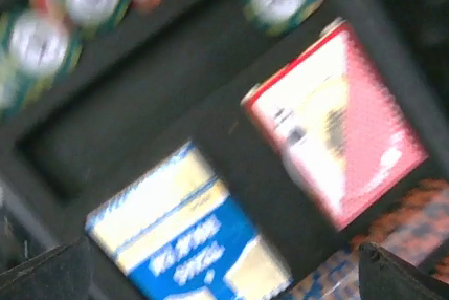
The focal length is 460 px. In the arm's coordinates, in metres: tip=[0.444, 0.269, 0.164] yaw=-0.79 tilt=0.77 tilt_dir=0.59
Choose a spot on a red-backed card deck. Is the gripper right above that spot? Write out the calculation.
Red-backed card deck: pixel (323, 110)
Spot straight below the gripper: (197, 211)
Gap right in the image ≈ 0.067 m
Gap up in the image ≈ 0.051 m
Image right, in the arm's axes = (cos(yaw), sin(yaw)) = (cos(-0.79), sin(-0.79)) = (0.704, -0.710)
Image up, in the arm's axes = (-sin(yaw), cos(yaw)) = (0.710, 0.704)
Move = gap right × image right + gap up × image up = 0.067 × (0.704, -0.710) + 0.051 × (0.710, 0.704) = (0.083, -0.012) m
Goal = tip + move = (0.444, 0.269) + (0.083, -0.012) = (0.527, 0.257) m
Length of the move = √(0.083² + (-0.012)²) = 0.084 m
Lined up (within 0.02 m)? 0.084 ≥ 0.02, so no
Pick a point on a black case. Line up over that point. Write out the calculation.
Black case: pixel (62, 166)
Spot straight below the gripper: (197, 211)
Gap right in the image ≈ -0.072 m
Gap up in the image ≈ 0.022 m
Image right, in the arm's axes = (cos(yaw), sin(yaw)) = (cos(-0.79), sin(-0.79)) = (0.704, -0.710)
Image up, in the arm's axes = (-sin(yaw), cos(yaw)) = (0.710, 0.704)
Move = gap right × image right + gap up × image up = -0.072 × (0.704, -0.710) + 0.022 × (0.710, 0.704) = (-0.035, 0.067) m
Goal = tip + move = (0.444, 0.269) + (-0.035, 0.067) = (0.409, 0.336) m
Length of the move = √((-0.035)² + 0.067²) = 0.076 m
Lined up already (within 0.02 m)? 0.076 ≥ 0.02, so no
